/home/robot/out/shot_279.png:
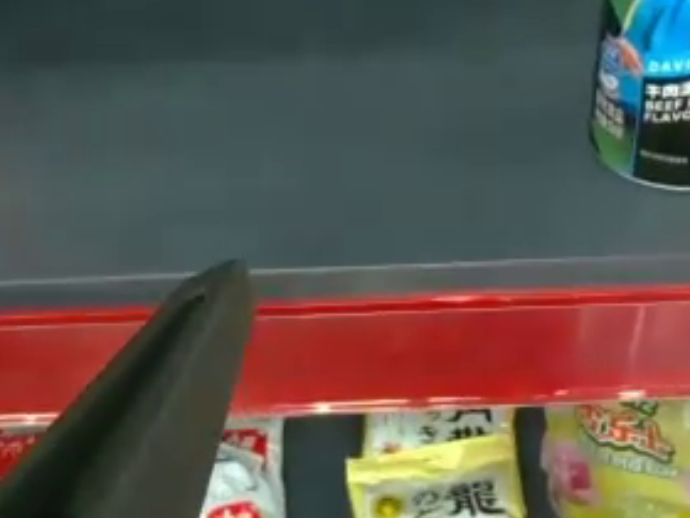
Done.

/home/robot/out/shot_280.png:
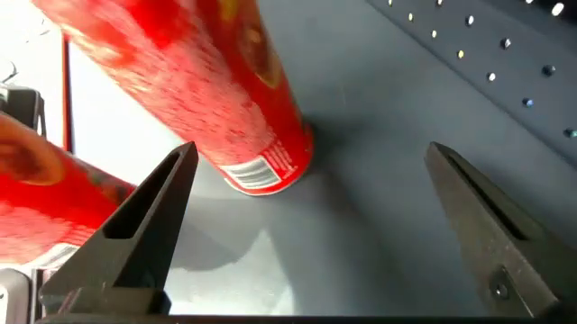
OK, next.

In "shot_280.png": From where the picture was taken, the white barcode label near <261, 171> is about 0.16 m away.
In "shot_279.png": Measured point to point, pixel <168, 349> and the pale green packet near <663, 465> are 0.51 m apart.
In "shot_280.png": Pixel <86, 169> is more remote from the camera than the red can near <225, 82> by 0.06 m.
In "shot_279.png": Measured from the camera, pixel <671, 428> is 0.51 m away.
